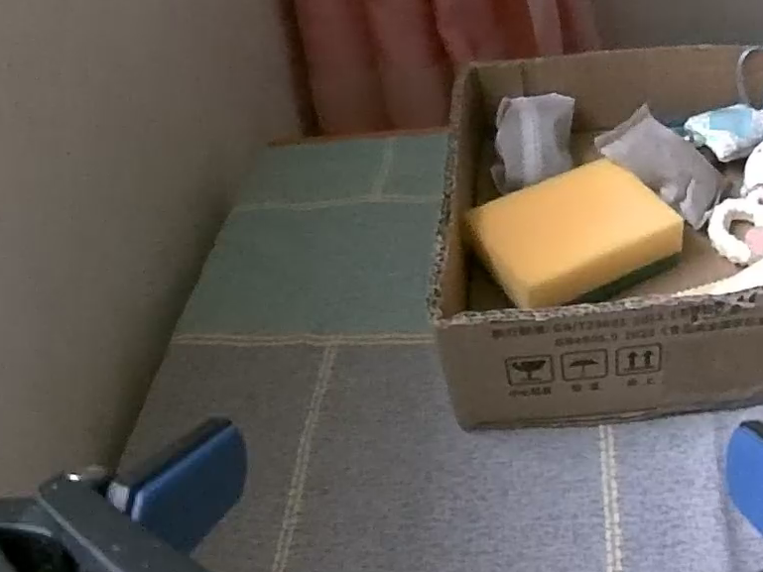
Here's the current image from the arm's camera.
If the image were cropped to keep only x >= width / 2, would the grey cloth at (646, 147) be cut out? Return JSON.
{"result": "no"}

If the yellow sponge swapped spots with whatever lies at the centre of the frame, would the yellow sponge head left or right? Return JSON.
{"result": "left"}

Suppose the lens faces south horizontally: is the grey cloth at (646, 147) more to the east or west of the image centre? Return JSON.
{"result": "west"}

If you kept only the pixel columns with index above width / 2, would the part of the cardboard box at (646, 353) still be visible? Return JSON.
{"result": "yes"}

